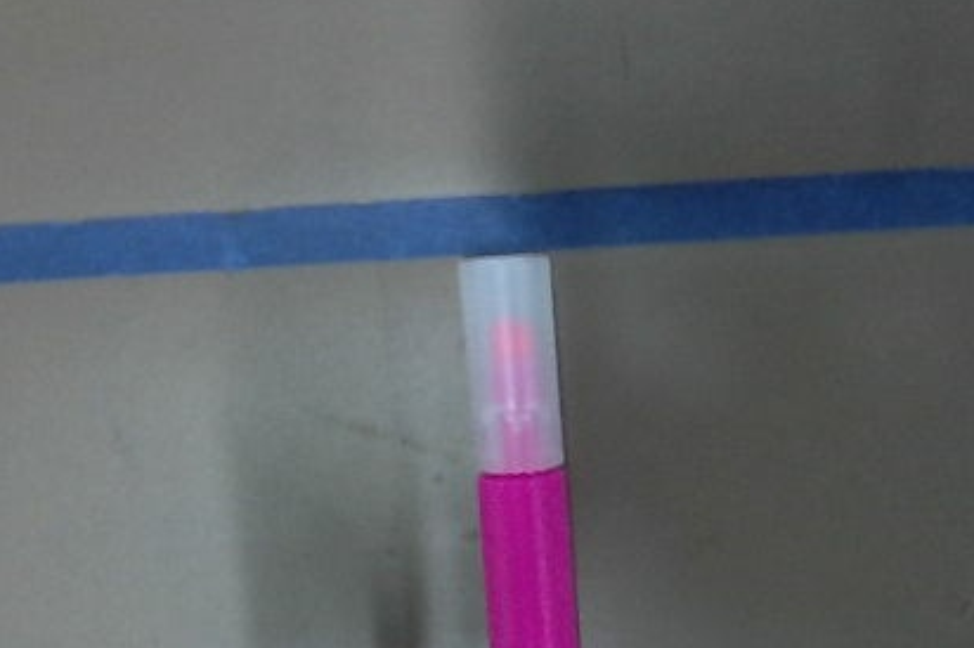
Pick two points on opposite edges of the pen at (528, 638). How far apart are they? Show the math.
Actual size ≈ 1.2 cm
Edge pixels: (490, 642), (577, 635)
Size in pixels = √((577 - 490)² + (642 - 635)²) = 87 px
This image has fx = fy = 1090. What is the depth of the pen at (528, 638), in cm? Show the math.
Depth = focal length · actual size / size in pixels = 1090 · 1.2 / 87 = 15.0 cm
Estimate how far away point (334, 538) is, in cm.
18.4
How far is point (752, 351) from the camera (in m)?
0.179
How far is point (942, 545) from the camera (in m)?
0.183
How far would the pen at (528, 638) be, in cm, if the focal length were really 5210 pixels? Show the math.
Depth = focal length · actual size / size in pixels = 5210 · 1.2 / 87 = 71.9 cm
